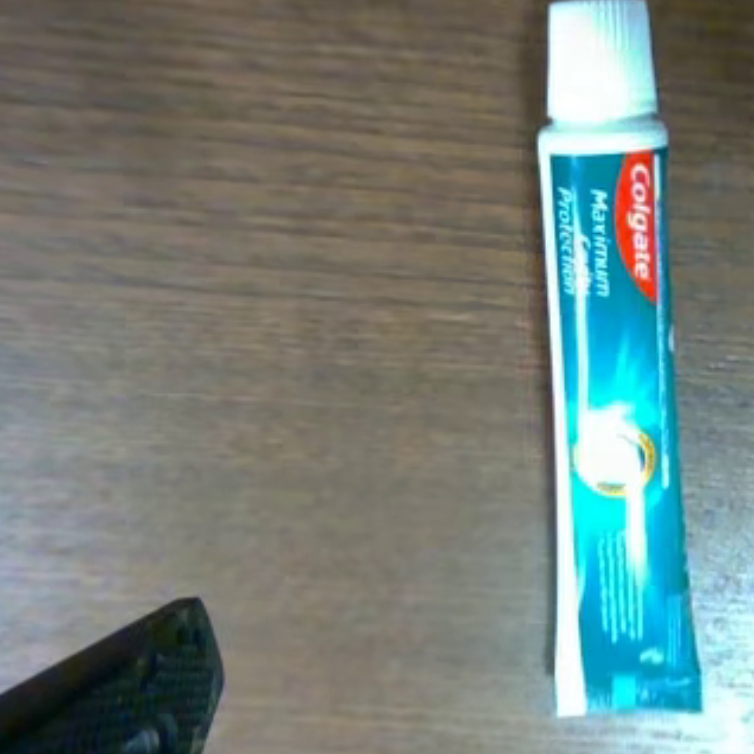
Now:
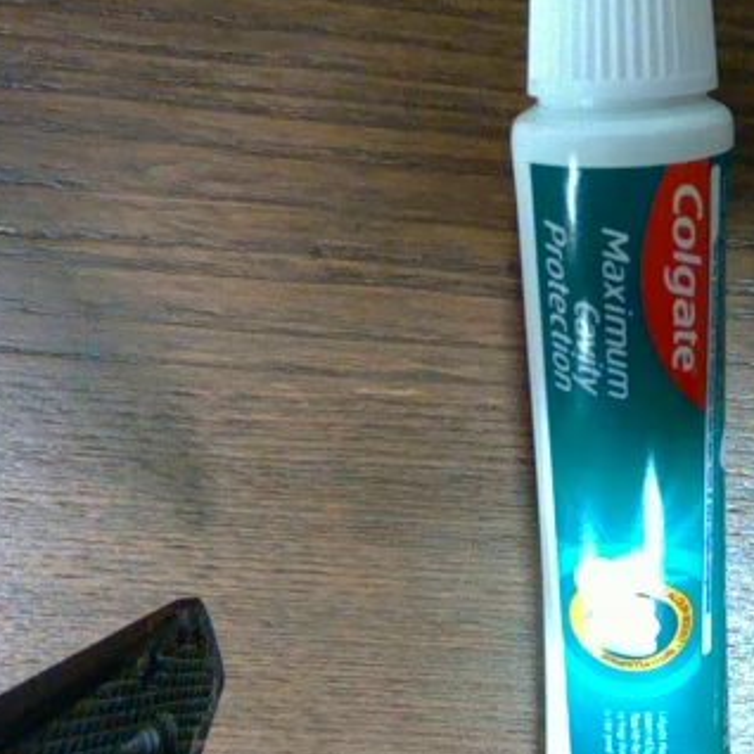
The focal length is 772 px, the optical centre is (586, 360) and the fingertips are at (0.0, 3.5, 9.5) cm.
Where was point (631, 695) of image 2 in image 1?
[616, 517]
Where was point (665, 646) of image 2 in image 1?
[637, 477]
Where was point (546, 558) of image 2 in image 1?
[557, 425]
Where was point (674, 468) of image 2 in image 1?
[640, 342]
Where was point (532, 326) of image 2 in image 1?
[549, 255]
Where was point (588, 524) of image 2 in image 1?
[583, 385]
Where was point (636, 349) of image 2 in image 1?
[613, 264]
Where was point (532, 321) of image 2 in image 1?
[550, 252]
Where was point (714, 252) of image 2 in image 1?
[657, 205]
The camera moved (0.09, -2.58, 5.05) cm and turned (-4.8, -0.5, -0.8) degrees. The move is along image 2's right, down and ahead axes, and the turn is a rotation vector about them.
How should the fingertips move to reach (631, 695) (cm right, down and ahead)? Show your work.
Match in image 1: (616, 517)
Lens distortion: small
Corrected for the turn = (616, 517) rotated by (4.8, 0.5, 0.8) degrees = (621, 451)
Parallax in y = 451 - 695 = -244 px
Pixels from centre = 451 - 360 = 91 px
Depth = (focal length * move down - pixels from centre * move ahead) / parallax = (772 * (-2.58) - 91 * 5.05) / (-244) = (-1991.76 - 459.55) / (-244) = -2451.31 / (-244) = 10.0 cm
Right of the camera = (x - centre x) * depth / focal length = (631 - 586) * 10.0 / 772 = 0.6 cm
Down from the camera = (y - centre y) * depth / focal length = (695 - 360) * 10.0 / 772 = 4.3 cm
Offset = (right, down, depth) - fingertips = (0.6, 4.3, 10.0) - (0.0, 3.5, 9.5) = (0.6, 0.8, 0.5) cm
If I closed now, would that point be between the fingertips? maybe
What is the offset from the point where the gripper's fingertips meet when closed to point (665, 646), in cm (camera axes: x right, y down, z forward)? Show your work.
Match in image 1: (637, 477)
Lens distortion: small
Corrected for the turn = (637, 477) rotated by (4.8, 0.5, 0.8) degrees = (642, 412)
Parallax in y = 412 - 646 = -234 px
Pixels from centre = 412 - 360 = 52 px
Depth = (focal length * move down - pixels from centre * move ahead) / parallax = (772 * (-2.58) - 52 * 5.05) / (-234) = (-1991.76 - 262.6) / (-234) = -2254.36 / (-234) = 9.6 cm
Right of the camera = (x - centre x) * depth / focal length = (665 - 586) * 9.6 / 772 = 1.0 cm
Down from the camera = (y - centre y) * depth / focal length = (646 - 360) * 9.6 / 772 = 3.6 cm
Offset = (right, down, depth) - fingertips = (1.0, 3.6, 9.6) - (0.0, 3.5, 9.5) = (1.0, 0.1, 0.1) cm
If I closed now, would that point be between the fingertips? yes
